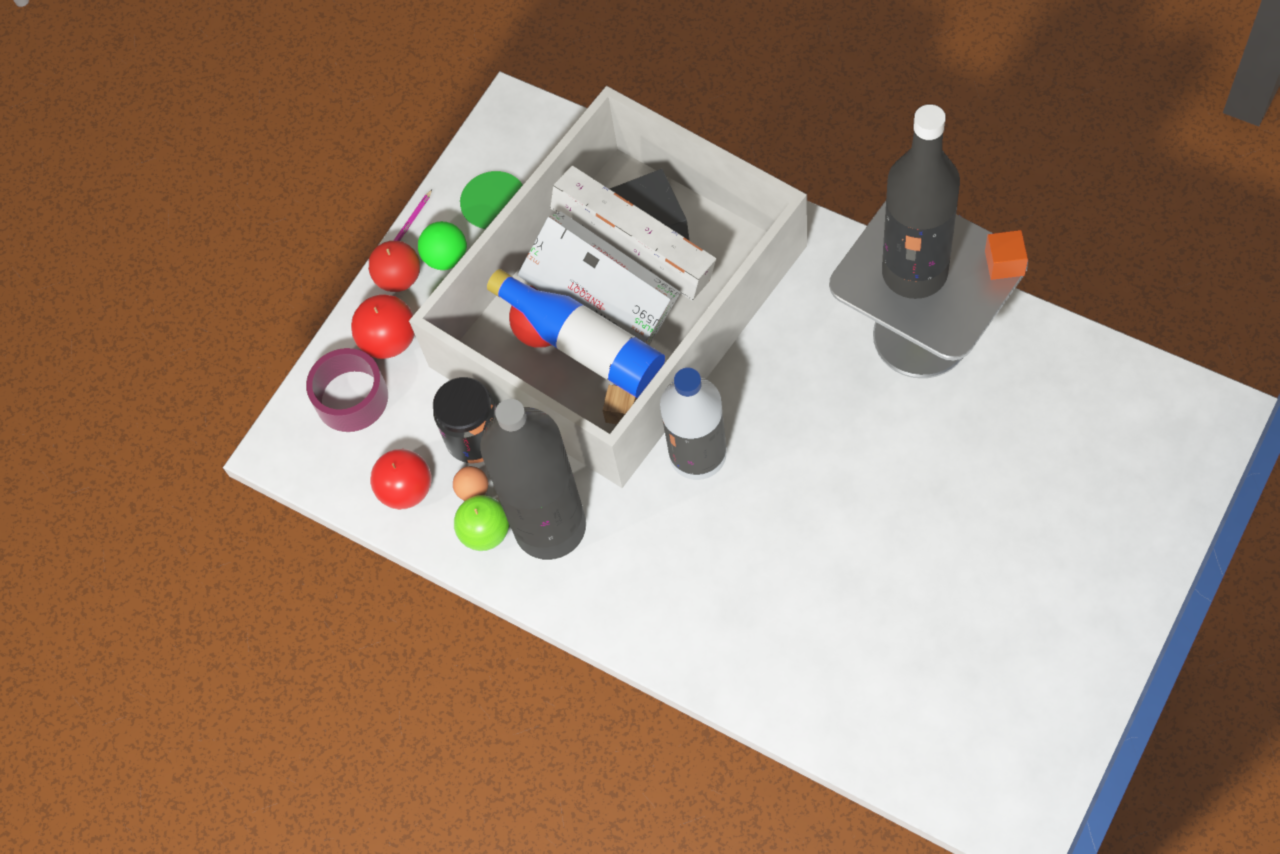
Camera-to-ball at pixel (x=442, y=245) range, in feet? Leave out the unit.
7.4

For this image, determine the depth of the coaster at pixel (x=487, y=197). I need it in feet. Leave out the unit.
7.7

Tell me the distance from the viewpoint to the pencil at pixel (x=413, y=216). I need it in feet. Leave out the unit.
7.7

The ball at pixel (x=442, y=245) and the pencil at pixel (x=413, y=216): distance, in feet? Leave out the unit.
0.3

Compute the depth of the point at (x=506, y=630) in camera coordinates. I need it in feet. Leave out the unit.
9.9

